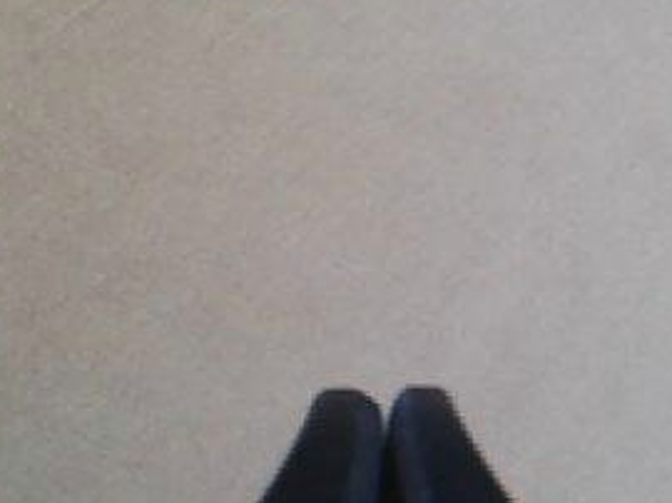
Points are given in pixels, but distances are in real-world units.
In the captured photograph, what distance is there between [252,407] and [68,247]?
56 mm

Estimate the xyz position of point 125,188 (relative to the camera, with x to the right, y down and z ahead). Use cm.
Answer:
(-4.8, -1.5, 28.3)

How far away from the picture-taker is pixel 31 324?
266 millimetres

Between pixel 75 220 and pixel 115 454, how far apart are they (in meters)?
0.056

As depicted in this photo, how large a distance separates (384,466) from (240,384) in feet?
0.528

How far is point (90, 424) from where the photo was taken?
0.838 ft

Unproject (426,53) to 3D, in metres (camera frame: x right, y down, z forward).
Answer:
(0.023, -0.050, 0.307)

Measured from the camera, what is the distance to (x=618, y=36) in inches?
12.28

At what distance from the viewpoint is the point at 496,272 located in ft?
0.907

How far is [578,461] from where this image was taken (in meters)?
0.256

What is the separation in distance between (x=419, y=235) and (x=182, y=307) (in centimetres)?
5.6

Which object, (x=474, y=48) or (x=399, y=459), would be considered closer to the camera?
(x=399, y=459)

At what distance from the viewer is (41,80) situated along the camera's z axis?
0.297 metres

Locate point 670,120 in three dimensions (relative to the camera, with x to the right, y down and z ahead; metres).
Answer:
(0.082, -0.032, 0.299)

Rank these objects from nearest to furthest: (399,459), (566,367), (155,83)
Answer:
(399,459) < (566,367) < (155,83)

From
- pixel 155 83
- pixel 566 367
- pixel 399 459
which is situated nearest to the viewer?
pixel 399 459

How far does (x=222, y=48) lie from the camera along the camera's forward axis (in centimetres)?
30.5

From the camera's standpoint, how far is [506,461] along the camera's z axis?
0.255 meters

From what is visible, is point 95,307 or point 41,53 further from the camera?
point 41,53

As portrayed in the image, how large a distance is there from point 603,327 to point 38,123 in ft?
0.455

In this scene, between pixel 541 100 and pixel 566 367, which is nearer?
pixel 566 367

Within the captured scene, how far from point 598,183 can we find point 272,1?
0.095m

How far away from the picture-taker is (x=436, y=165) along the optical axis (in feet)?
0.951
